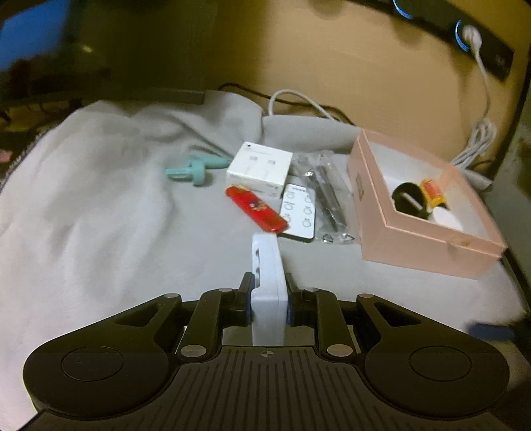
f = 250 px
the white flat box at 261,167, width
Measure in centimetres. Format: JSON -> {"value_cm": 6.7}
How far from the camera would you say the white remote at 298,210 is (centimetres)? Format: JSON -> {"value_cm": 27.5}
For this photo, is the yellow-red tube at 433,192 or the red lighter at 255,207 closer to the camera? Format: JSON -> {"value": "red lighter"}
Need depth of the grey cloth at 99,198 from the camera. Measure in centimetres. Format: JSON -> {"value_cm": 22.9}
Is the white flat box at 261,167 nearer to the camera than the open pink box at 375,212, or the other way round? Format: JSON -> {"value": "open pink box"}
